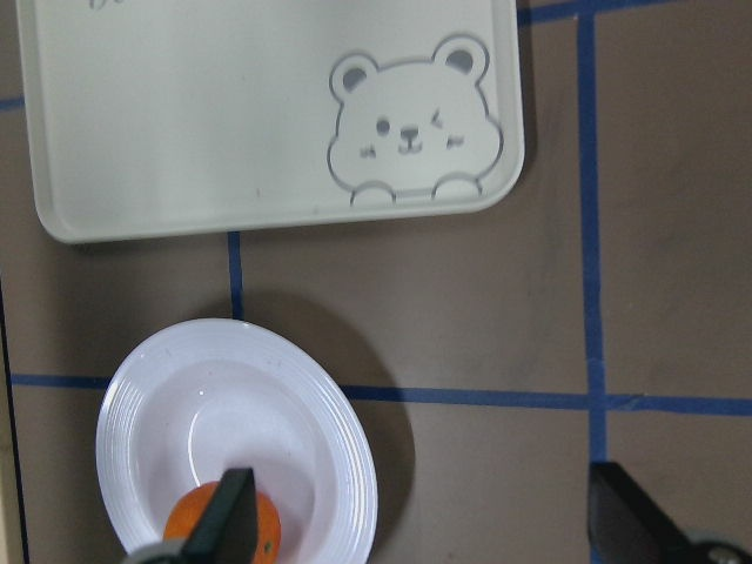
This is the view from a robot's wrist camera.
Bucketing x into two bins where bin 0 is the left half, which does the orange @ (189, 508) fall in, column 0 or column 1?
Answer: column 0
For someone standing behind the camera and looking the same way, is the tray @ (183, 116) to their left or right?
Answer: left
